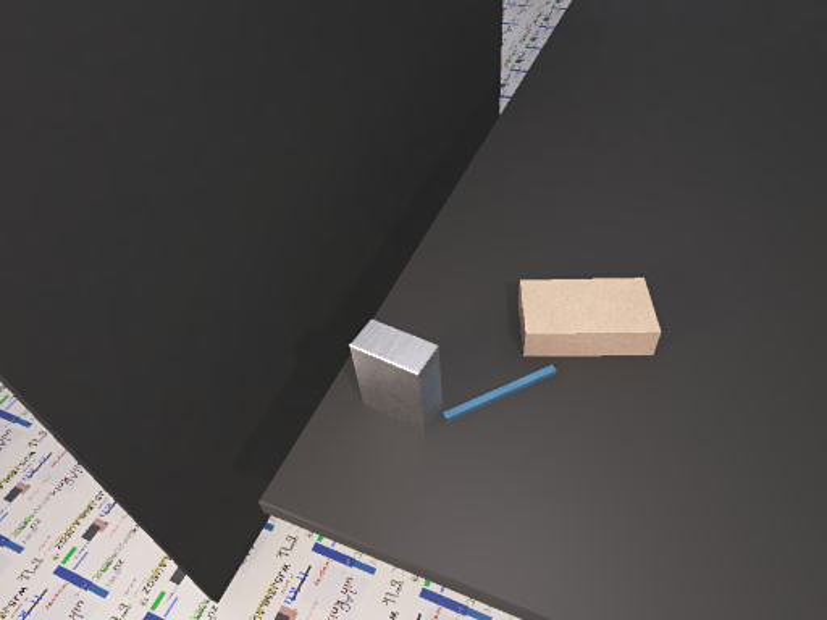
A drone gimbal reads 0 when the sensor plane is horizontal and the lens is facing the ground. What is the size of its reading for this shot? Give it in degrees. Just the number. 44
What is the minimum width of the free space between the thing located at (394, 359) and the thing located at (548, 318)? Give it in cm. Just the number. 13
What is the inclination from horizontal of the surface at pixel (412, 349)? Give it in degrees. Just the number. 0
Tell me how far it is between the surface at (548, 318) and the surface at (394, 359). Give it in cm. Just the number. 22
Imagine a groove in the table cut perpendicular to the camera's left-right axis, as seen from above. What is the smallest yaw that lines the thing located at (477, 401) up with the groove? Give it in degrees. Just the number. 70
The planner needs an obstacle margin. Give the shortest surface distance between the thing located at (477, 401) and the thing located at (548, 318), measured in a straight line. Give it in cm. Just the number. 2
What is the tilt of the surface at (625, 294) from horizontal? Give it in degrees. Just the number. 0
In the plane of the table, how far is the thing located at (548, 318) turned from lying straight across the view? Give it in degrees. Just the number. 3
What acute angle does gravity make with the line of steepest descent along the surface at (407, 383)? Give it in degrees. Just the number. 0
